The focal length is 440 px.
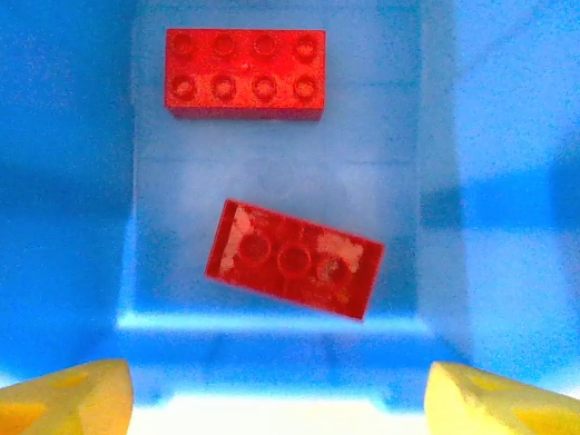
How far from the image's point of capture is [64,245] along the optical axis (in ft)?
0.435

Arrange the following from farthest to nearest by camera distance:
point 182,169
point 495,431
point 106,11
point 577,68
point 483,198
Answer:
point 182,169 → point 106,11 → point 483,198 → point 577,68 → point 495,431

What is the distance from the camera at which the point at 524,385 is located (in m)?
0.080

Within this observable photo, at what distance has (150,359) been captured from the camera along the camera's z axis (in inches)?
5.60

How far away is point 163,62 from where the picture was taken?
191mm

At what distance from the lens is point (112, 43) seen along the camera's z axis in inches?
6.65

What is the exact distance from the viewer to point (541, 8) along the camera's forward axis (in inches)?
4.36

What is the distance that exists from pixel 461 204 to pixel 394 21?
92 millimetres

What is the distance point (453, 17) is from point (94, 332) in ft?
0.573

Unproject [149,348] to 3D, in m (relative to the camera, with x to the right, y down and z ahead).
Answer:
(-0.050, 0.047, 0.152)

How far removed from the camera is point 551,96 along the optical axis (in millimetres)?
105

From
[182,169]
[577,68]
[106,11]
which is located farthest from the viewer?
[182,169]

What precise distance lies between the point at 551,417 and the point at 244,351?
10.1 centimetres

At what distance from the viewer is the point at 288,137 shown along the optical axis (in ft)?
0.629

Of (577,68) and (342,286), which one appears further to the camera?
(342,286)

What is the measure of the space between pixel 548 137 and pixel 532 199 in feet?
0.051

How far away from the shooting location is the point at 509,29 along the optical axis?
125 mm

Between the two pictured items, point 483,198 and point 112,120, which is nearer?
point 483,198

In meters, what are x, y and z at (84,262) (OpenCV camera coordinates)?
(-0.071, 0.015, 0.147)

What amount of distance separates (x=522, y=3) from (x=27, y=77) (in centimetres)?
13.3

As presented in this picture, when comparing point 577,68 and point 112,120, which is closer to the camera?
point 577,68

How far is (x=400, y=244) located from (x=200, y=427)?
0.393 ft

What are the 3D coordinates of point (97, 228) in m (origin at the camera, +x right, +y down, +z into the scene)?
(-0.071, 0.004, 0.157)
